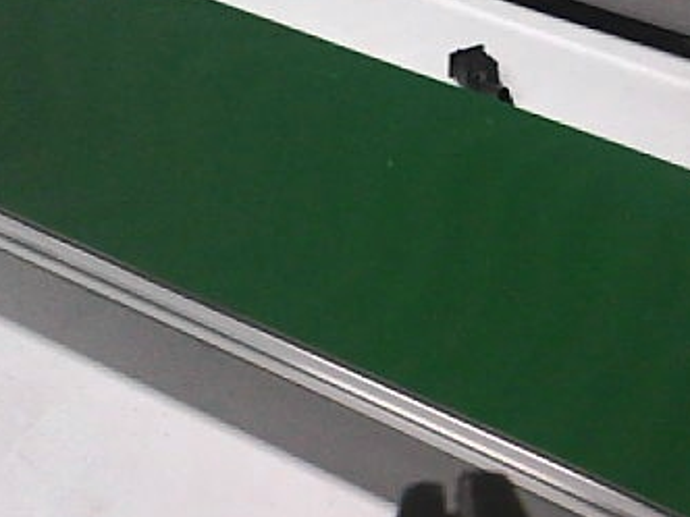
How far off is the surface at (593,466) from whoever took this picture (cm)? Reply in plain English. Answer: Along the camera's viewing axis, the surface at (593,466) is 29.9 centimeters out.
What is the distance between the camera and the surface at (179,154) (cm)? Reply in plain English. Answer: The camera sees the surface at (179,154) at a depth of 39.9 centimeters.
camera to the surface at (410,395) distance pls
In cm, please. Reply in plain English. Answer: From the viewpoint of this photo, the surface at (410,395) is 32.0 centimeters away.
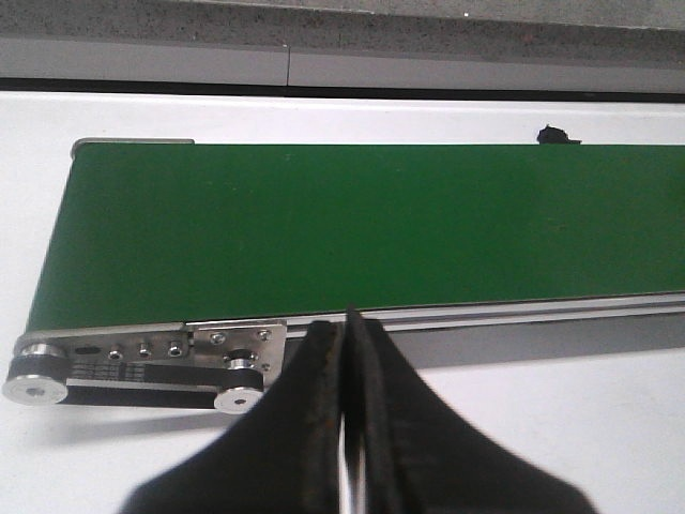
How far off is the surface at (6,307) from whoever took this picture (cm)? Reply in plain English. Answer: Along the camera's viewing axis, the surface at (6,307) is 34.7 centimeters out.
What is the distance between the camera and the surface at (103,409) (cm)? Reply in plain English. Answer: The camera sees the surface at (103,409) at a depth of 31.0 centimeters.
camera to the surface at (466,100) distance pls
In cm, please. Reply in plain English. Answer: From the viewpoint of this photo, the surface at (466,100) is 59.8 centimeters away.
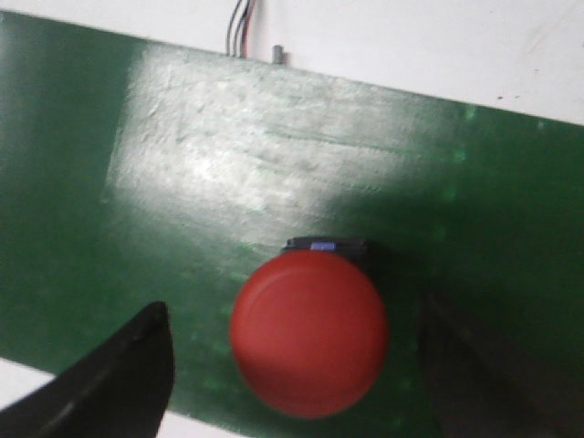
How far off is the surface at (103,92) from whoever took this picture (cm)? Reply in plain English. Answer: Along the camera's viewing axis, the surface at (103,92) is 19.4 centimeters out.
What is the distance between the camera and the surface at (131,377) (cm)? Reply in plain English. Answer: The camera sees the surface at (131,377) at a depth of 9.0 centimeters.
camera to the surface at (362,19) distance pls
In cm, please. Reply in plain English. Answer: From the viewpoint of this photo, the surface at (362,19) is 24.9 centimeters away.
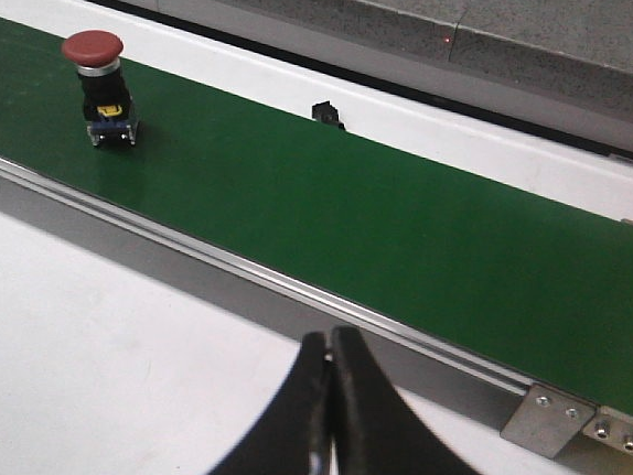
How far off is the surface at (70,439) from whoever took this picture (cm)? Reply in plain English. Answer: Along the camera's viewing axis, the surface at (70,439) is 32.8 centimeters out.
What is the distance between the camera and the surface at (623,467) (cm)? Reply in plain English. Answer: The camera sees the surface at (623,467) at a depth of 32.9 centimeters.
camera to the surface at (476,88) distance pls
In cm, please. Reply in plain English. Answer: From the viewpoint of this photo, the surface at (476,88) is 53.9 centimeters away.
